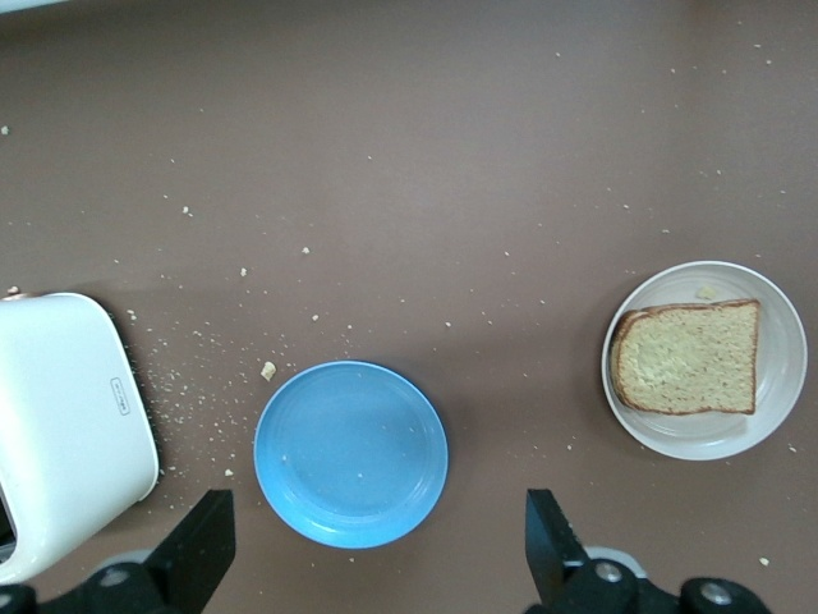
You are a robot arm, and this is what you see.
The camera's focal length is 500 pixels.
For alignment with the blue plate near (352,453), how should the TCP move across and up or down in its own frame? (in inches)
left by 2.1, down by 4.6

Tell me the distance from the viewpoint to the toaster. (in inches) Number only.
15.9

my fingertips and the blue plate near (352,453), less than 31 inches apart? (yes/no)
yes

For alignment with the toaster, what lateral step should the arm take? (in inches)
left by 11.0

